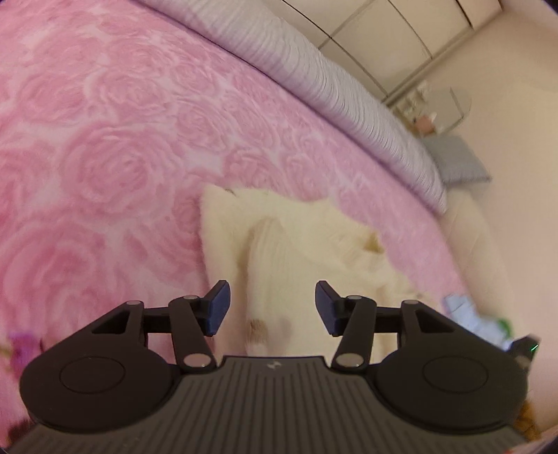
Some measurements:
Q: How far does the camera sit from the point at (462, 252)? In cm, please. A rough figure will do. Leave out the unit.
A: 104
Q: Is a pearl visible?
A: No
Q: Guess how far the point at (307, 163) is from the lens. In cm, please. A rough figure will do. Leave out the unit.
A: 49
